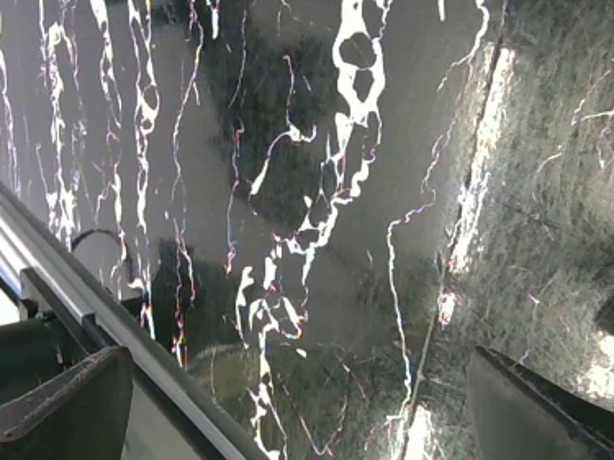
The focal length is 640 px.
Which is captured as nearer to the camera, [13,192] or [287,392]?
[287,392]

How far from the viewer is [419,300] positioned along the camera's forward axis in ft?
0.66

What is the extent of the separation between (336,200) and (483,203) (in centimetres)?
6.2

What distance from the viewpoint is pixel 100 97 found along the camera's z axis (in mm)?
382

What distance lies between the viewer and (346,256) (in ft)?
0.74

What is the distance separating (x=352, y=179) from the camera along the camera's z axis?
21.8cm

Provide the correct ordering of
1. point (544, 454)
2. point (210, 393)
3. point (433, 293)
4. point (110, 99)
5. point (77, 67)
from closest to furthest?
point (544, 454) → point (433, 293) → point (210, 393) → point (110, 99) → point (77, 67)

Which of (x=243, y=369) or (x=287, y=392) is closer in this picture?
(x=287, y=392)

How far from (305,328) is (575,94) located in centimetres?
13.7

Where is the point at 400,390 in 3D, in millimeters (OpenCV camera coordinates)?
(32, 54, 213)

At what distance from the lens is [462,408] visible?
0.631 ft

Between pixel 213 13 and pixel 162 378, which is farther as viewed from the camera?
pixel 162 378

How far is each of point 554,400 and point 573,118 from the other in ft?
0.25

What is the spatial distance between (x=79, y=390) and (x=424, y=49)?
0.13 metres

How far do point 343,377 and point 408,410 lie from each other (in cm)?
3.3

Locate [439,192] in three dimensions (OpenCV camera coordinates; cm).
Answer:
(3.9, -1.1, 19.0)

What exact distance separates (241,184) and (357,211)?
0.07 meters

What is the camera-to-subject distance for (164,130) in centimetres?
32.4

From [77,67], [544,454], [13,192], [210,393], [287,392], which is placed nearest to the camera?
[544,454]

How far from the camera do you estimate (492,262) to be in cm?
17.8

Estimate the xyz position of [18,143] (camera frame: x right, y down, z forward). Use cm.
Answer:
(-24.1, -7.2, 54.0)

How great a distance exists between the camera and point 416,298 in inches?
7.95

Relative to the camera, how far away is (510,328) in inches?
6.90
